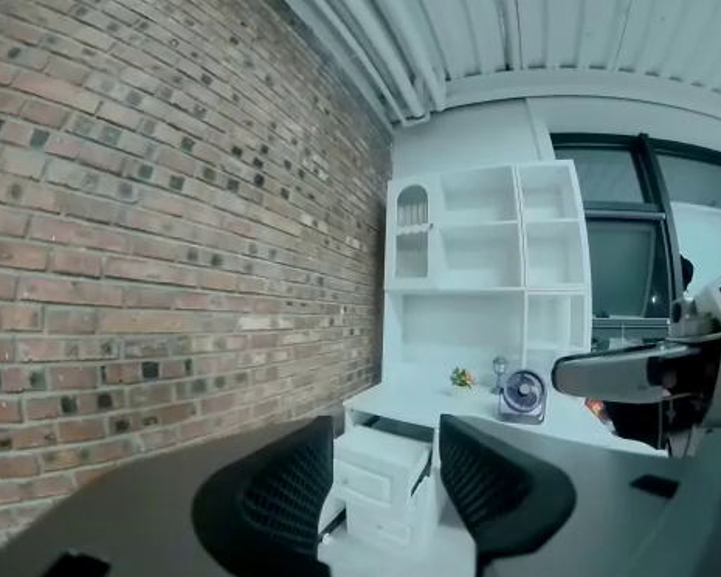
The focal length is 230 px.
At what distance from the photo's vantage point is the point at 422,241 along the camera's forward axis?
121.1cm

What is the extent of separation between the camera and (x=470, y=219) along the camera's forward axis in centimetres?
128.5

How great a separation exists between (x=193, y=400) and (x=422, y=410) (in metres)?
0.777

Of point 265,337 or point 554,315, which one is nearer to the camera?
point 265,337

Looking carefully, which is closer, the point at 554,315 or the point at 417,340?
the point at 554,315

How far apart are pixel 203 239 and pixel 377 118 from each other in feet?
5.028

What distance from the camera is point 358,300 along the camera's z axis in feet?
4.216

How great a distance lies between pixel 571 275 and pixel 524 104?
135.4 centimetres

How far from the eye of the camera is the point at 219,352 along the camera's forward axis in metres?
0.619

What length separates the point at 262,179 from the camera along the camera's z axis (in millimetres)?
755

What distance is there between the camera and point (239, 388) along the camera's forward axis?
660mm

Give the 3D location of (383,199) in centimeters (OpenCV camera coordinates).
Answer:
(15.5, -62.2, 157.8)

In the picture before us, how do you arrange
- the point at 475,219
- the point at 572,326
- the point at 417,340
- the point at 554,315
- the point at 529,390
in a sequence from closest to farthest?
1. the point at 529,390
2. the point at 572,326
3. the point at 554,315
4. the point at 475,219
5. the point at 417,340

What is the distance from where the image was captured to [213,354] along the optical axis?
60.1 cm

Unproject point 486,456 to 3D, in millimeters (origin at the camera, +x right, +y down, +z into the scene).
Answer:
(39, 54, 58)

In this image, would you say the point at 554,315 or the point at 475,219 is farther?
the point at 475,219

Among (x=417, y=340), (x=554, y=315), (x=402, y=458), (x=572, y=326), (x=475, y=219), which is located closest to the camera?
(x=402, y=458)

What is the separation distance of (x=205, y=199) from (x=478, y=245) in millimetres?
1298

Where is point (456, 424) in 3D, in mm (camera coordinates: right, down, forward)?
(38, 55, 82)

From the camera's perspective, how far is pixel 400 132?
1.740 meters

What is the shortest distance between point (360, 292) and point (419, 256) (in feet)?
1.228

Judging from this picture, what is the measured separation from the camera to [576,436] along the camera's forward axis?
18.72 inches

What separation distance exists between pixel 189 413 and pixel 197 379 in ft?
0.317
